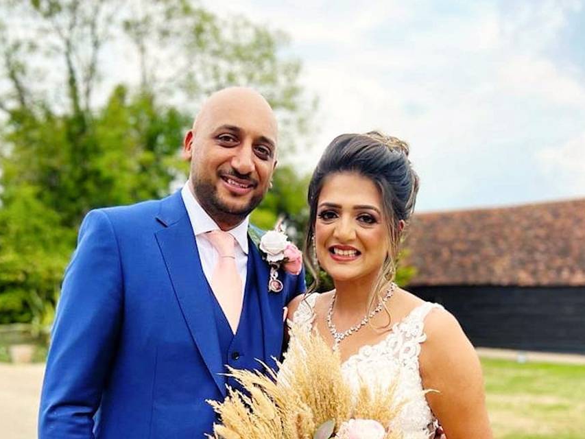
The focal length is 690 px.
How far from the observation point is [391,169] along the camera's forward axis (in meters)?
2.66

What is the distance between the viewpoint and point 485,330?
27630mm

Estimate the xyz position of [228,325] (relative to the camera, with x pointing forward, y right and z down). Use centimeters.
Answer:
(246, -23, 38)

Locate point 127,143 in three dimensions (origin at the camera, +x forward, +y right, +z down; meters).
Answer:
(22.46, -5.34, -2.48)

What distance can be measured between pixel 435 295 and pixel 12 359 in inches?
680

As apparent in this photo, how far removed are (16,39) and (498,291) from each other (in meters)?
19.8

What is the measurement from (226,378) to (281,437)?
553 millimetres

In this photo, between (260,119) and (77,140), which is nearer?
(260,119)

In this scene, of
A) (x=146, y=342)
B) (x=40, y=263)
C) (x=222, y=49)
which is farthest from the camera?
(x=222, y=49)

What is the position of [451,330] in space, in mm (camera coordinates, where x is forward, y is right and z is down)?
(2586, 596, 415)

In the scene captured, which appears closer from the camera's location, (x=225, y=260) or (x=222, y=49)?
(x=225, y=260)

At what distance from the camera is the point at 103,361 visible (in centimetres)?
234

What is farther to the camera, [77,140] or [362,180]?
[77,140]

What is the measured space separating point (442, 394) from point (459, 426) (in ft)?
0.45

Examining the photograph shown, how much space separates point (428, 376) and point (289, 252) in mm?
731

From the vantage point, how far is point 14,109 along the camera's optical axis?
901 inches

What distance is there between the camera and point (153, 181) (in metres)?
22.6

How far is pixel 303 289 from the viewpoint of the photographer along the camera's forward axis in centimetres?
314

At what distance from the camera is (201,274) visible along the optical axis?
8.11 ft

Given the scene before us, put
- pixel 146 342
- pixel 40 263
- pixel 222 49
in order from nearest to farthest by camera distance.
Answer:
1. pixel 146 342
2. pixel 40 263
3. pixel 222 49

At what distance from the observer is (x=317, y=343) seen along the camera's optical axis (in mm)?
2004

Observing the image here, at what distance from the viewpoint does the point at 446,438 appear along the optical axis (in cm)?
258

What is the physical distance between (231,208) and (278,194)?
76.8 feet
